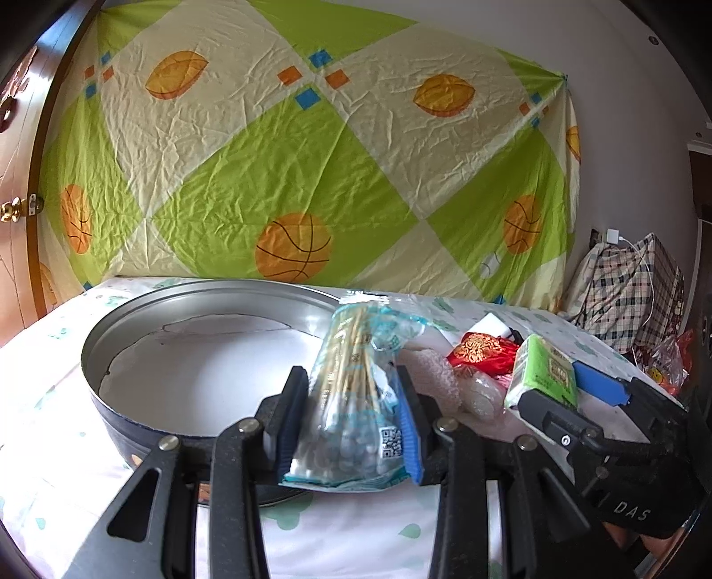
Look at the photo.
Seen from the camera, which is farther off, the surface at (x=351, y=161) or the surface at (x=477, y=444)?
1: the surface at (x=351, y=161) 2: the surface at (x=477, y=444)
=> 1
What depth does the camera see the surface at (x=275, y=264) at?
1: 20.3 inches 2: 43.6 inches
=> 1
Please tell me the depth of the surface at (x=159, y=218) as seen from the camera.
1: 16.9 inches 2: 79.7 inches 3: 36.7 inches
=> 1
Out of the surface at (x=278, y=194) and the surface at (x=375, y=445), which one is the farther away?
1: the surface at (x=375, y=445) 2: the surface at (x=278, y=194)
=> 2
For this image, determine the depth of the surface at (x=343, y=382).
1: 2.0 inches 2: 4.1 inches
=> 2
